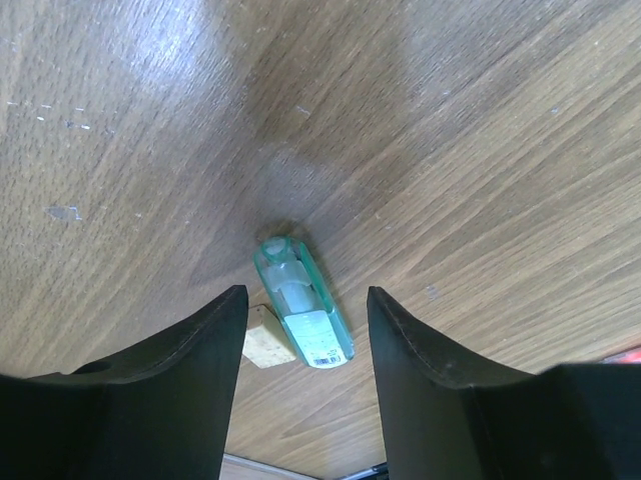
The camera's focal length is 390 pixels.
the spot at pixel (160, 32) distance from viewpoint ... 10.2 cm.
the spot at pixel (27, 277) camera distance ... 16.8 cm.
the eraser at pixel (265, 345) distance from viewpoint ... 18.4 cm.
